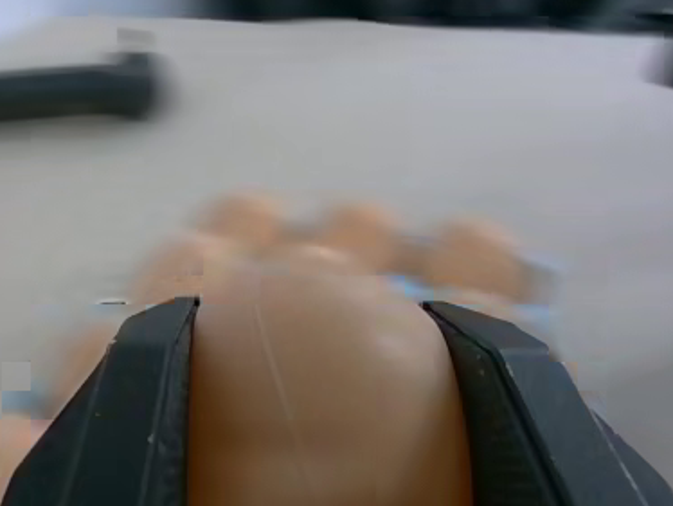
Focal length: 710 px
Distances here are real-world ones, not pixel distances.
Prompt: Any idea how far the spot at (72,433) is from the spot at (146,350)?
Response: around 0.5 in

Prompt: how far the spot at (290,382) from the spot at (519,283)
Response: around 7.8 in

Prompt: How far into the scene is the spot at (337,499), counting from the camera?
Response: around 3.0 in

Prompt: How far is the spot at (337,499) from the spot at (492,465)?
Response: around 0.7 in

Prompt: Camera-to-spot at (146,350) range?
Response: around 3.0 in

